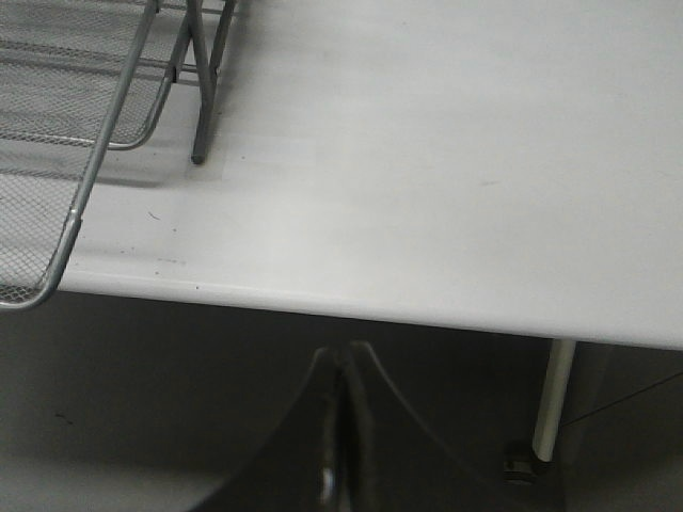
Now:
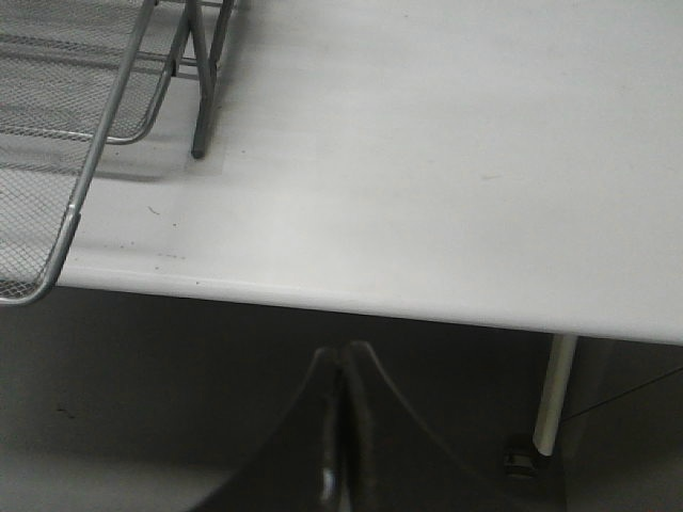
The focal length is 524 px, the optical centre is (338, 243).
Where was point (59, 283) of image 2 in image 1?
[60, 287]
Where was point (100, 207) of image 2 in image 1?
[101, 212]
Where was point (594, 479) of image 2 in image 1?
[594, 485]
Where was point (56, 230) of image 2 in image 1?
[57, 236]
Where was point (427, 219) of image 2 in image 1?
[426, 224]
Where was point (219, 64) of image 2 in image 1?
[219, 71]
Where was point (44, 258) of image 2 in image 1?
[45, 263]
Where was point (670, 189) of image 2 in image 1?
[667, 195]
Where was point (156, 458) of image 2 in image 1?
[154, 463]
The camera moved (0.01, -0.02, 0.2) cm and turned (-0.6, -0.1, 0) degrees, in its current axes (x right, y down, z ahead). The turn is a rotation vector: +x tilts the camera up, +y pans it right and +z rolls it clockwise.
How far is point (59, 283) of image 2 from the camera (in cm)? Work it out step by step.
Match in image 1: (60, 287)
Lens distortion: small
Corrected for the turn = (60, 287) rotated by (0.6, 0.1, 0) degrees = (61, 281)
Shift in x = 61 - 59 = 2 px, too small to triangulate
Estimated depth ≈ 38.0 cm
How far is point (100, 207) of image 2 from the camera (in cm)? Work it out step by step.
Match in image 1: (101, 212)
Lens distortion: small
Corrected for the turn = (101, 212) rotated by (0.6, 0.1, 0) degrees = (102, 207)
Shift in x = 102 - 100 = 2 px, too small to triangulate
Estimated depth ≈ 40.6 cm
